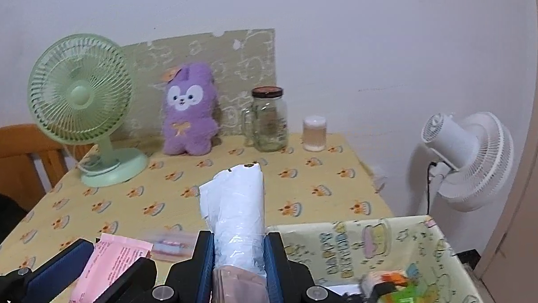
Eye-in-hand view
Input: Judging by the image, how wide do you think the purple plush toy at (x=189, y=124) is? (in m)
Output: 0.117
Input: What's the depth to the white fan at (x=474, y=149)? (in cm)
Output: 52.1
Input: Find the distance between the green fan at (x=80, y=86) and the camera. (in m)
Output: 0.418
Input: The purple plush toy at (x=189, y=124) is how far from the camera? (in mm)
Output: 627
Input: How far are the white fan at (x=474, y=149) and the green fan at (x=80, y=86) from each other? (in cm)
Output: 91.5
